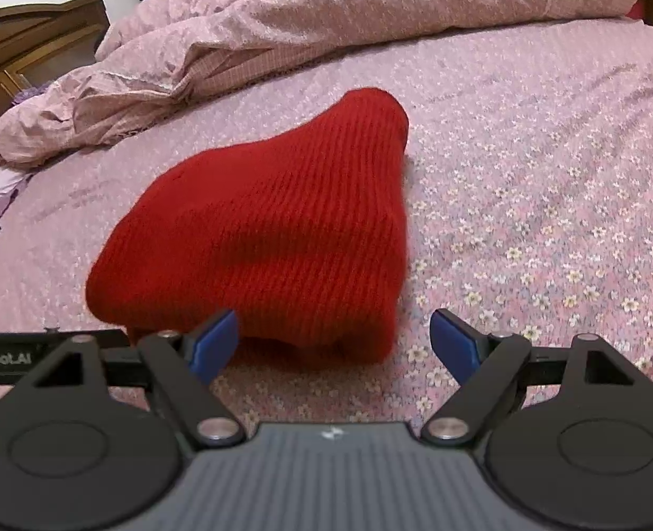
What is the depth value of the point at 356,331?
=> ~19.0 cm.
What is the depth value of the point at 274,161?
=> ~25.9 cm.
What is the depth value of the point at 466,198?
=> ~30.0 cm.
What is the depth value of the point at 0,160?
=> ~81.6 cm.
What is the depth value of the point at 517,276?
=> ~23.3 cm.
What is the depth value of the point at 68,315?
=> ~33.4 cm.
